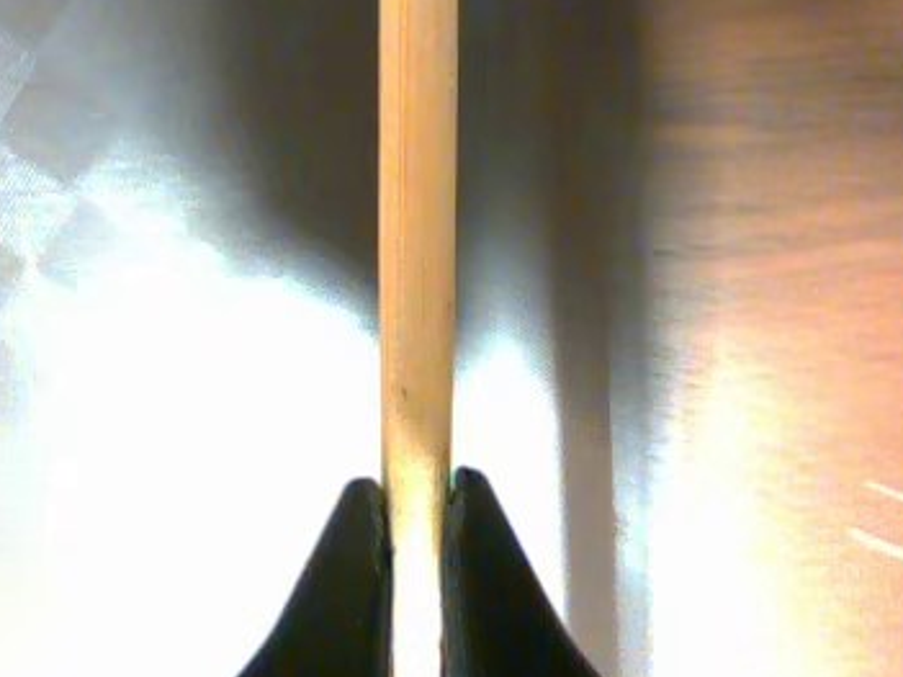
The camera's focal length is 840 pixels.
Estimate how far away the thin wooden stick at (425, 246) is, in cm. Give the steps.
True size ~ 1.0 cm
Opposite edges: (379, 246), (454, 247)
Size in the image = sqrt((454 - 379)**2 + (247 - 246)**2) = 75 px
Distance from the camera = focal length * true size / size in the image = 840 * 1.0 / 75 = 11.2 cm
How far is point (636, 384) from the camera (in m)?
0.124
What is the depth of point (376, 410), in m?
0.124
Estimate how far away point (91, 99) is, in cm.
10.9
